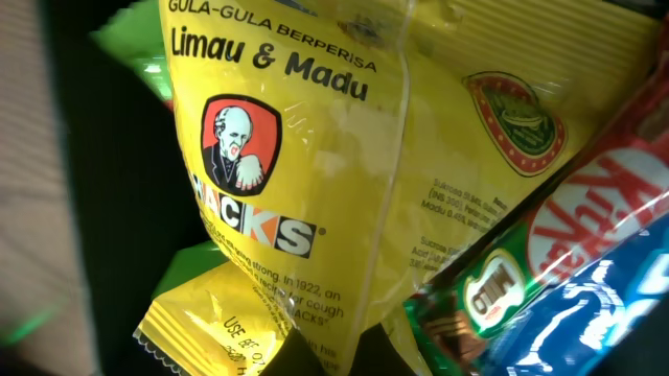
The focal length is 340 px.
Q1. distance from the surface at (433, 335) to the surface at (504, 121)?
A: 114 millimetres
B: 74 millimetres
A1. B

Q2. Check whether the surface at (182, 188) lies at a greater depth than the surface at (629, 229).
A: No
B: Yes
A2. B

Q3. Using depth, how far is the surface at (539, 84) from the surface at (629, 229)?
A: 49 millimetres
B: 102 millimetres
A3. A

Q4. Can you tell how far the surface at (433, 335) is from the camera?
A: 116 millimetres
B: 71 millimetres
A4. A

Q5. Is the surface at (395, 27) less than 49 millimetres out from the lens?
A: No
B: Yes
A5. A

